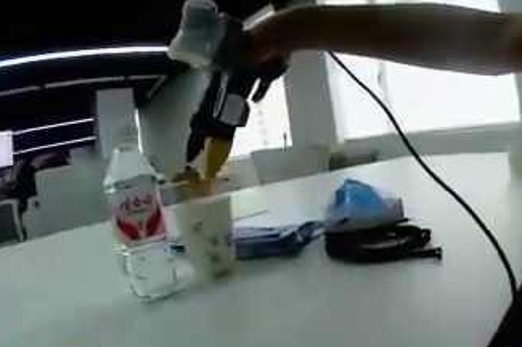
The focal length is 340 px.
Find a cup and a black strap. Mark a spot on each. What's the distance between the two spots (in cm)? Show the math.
Cup: at (206, 219), depth ≈ 35.1 cm
Black strap: at (355, 243), depth ≈ 39.1 cm
Gap in the image plane ≈ 16.6 cm
Depth gap = 39.1 - 35.1 = 4.0 cm
Total distance = √(gap in the image plane² + depth gap²) = √(16.6² + 4.0²) = 17.1 cm
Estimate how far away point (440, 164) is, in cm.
133.6
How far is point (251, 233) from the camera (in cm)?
50.1
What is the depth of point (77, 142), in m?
5.124
